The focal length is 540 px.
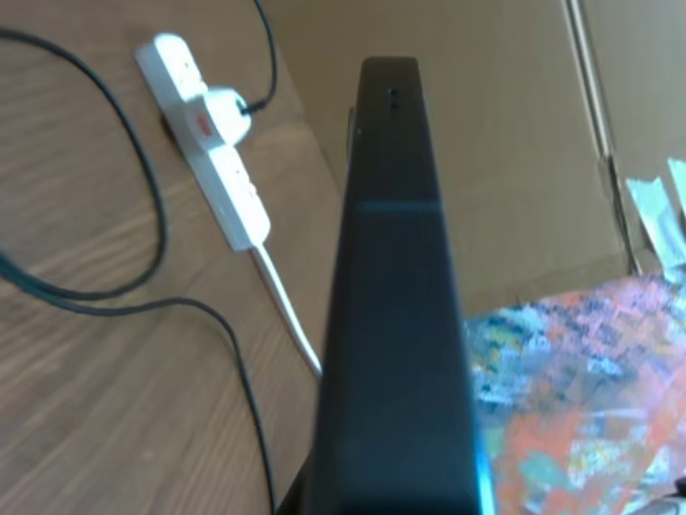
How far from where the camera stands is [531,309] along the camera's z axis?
95.9cm

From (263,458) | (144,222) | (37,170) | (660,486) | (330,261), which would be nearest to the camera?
(660,486)

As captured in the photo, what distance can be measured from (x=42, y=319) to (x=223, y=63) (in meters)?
0.414

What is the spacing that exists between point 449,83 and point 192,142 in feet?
1.563

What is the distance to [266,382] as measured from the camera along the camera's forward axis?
1.761ft

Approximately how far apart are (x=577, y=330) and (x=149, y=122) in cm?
81.4

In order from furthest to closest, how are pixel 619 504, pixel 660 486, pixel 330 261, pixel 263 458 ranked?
1. pixel 619 504
2. pixel 330 261
3. pixel 263 458
4. pixel 660 486

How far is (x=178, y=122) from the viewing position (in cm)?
49.8

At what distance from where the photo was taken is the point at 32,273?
12.93 inches

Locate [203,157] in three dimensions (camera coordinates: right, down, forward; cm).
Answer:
(-12.7, -9.2, 50.7)

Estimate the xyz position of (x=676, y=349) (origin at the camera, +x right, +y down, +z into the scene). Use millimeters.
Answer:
(618, 170, 935)

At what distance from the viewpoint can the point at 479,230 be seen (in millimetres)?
912

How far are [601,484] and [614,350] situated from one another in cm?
33.6

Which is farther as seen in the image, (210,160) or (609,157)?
(609,157)

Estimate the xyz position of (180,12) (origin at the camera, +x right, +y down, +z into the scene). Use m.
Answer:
(-0.171, -0.261, 0.581)

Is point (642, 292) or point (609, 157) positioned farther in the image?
point (642, 292)

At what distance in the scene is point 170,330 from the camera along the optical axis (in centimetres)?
42.6

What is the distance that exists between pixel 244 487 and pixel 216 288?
173 mm

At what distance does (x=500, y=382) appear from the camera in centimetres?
103.3

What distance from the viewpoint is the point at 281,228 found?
2.198 ft

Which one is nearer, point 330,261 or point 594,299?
point 330,261

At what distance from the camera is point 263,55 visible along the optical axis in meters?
0.772

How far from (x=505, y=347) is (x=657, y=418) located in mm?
343
